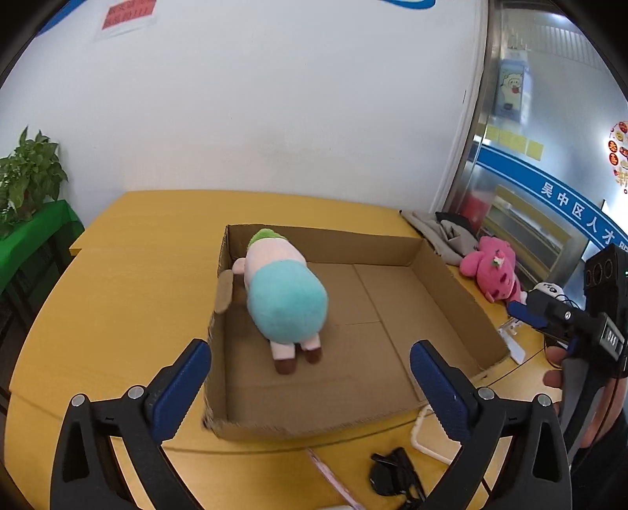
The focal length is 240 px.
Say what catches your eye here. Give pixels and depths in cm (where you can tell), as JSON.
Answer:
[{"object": "pink plush toy", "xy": [495, 270], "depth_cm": 49.2}, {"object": "pink strip", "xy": [333, 478]}, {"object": "white cord", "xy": [421, 436]}, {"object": "plant", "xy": [27, 176]}, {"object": "open cardboard box", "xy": [455, 290], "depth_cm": 41.5}, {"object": "small white toy", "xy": [550, 290]}]

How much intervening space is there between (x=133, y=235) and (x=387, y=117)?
878mm

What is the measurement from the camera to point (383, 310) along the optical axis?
417mm

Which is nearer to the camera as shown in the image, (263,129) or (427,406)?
(427,406)

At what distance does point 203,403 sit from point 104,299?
258 millimetres

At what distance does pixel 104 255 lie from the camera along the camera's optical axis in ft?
1.259

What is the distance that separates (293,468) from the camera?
0.193 metres

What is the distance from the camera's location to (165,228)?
1.665 ft

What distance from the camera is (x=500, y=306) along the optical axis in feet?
1.689

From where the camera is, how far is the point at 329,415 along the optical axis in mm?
248

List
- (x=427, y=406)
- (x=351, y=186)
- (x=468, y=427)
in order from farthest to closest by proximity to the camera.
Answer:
(x=351, y=186), (x=427, y=406), (x=468, y=427)

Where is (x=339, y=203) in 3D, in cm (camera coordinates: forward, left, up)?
(84.6, -10.9, 24.3)

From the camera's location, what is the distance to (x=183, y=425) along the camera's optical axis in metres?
0.202

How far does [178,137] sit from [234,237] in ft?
1.702

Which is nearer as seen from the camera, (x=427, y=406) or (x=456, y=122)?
(x=427, y=406)

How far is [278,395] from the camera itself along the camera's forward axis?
0.258m

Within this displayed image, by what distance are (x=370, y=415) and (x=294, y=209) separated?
0.603 metres

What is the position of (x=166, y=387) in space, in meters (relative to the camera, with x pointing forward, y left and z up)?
(0.066, 0.050, -0.041)
